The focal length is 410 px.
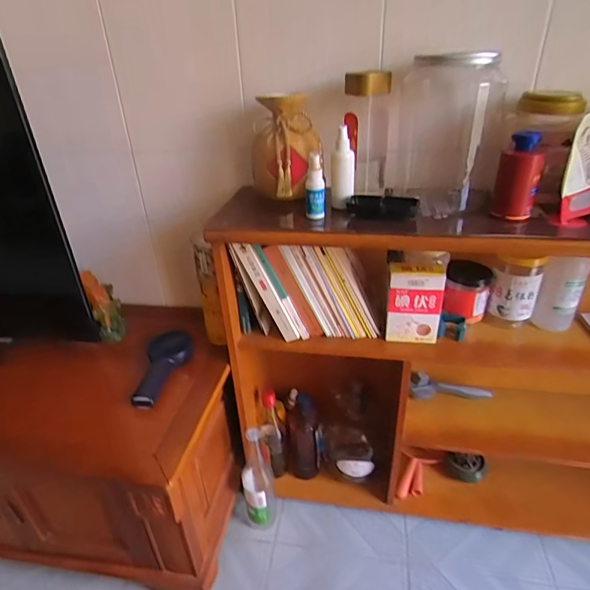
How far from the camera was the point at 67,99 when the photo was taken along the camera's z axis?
82.2cm

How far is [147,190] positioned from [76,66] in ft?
0.848

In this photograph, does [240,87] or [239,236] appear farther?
[240,87]

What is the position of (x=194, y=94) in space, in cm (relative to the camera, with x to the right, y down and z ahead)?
(-19.6, -39.2, 80.6)

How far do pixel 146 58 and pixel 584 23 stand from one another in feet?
3.169

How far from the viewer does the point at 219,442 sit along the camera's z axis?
0.895 m

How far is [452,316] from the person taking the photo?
0.806m

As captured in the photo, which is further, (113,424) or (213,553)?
(213,553)

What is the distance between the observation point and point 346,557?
3.031 feet

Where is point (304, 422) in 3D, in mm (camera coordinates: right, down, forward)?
(22, 301, 973)

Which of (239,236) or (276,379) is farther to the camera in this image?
(276,379)

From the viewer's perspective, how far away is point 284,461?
3.393ft

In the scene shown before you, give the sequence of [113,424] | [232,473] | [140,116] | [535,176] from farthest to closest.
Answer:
[232,473] → [140,116] → [113,424] → [535,176]

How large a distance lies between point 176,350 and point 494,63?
2.372ft

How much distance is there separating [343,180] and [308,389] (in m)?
0.558

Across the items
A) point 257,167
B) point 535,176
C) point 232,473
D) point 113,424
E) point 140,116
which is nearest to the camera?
point 535,176

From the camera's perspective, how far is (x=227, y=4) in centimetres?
71.7

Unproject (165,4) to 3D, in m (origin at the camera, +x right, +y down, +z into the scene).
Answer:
(-0.233, -0.521, 0.741)

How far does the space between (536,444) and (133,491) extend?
839mm

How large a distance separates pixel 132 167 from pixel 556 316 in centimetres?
91.7

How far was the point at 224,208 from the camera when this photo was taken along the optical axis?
30.09 inches

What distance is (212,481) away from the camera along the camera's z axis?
0.859 m

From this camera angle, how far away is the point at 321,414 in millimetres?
1028
